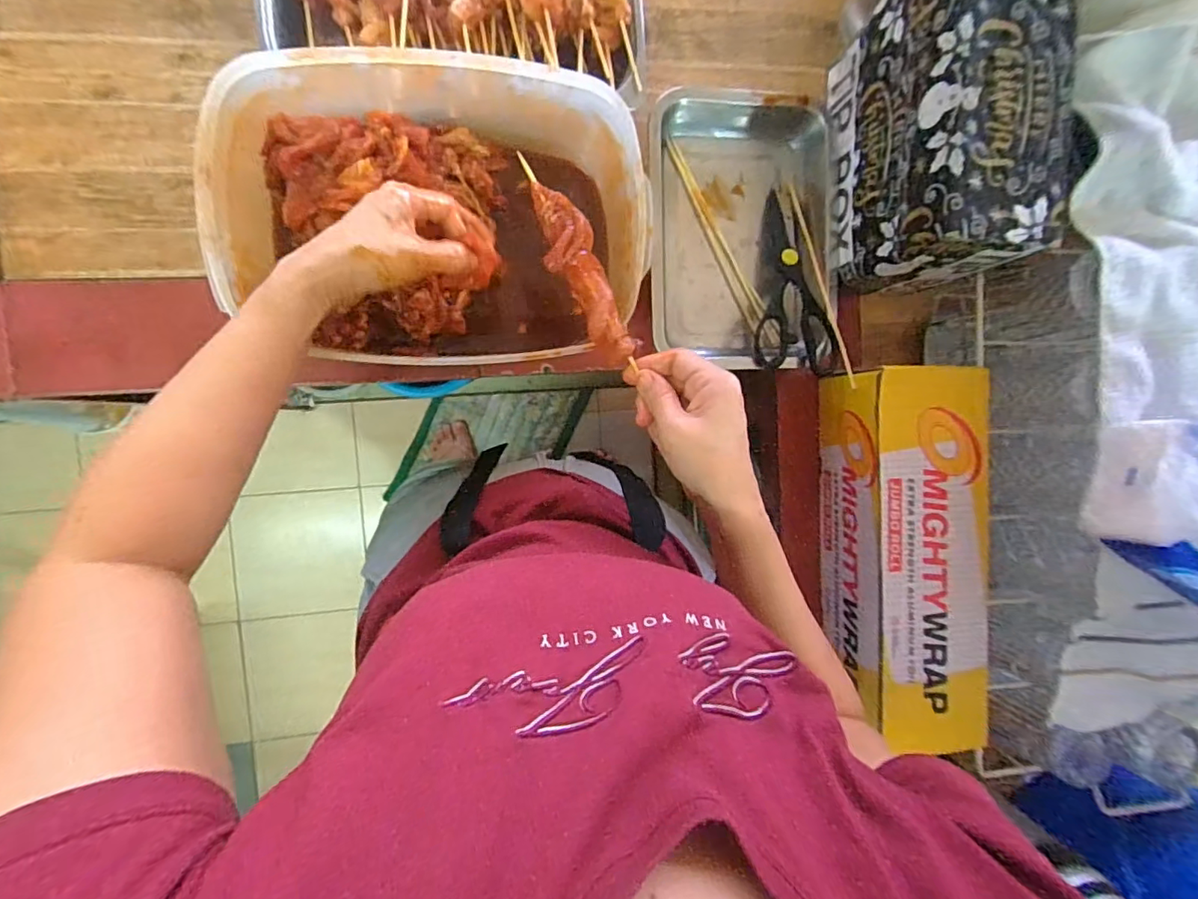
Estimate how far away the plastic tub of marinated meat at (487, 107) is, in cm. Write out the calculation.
Endpoints: (195, 206), (651, 206)
Actual size: about 36.7 cm
Size in pixels = 651 - 195 = 456 px
Focal length: about 530 px
Depth = focal length * actual size / size in pixels = 530 * 36.7 / 456 = 42.7 cm
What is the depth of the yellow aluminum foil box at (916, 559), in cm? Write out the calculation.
Endpoints: (904, 366), (904, 752)
Actual size: about 38.8 cm
Size in pixels = 752 - 366 = 386 px
Depth = focal length * actual size / size in pixels = 530 * 38.8 / 386 = 53.3 cm
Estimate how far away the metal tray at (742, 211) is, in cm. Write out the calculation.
Endpoints: (736, 90), (738, 369)
Actual size: about 27.9 cm
Size in pixels = sqrt((738 - 736)^2 + (369 - 90)^2) = 279 px
Depth = focal length * actual size / size in pixels = 530 * 27.9 / 279 = 53.0 cm
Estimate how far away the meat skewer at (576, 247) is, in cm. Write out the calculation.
Endpoints: (520, 152), (595, 347)
Actual size: about 15.1 cm
Size in pixels = sqrt((595 - 520)^2 + (347 - 152)^2) = 209 px
Depth = focal length * actual size / size in pixels = 530 * 15.1 / 209 = 38.3 cm
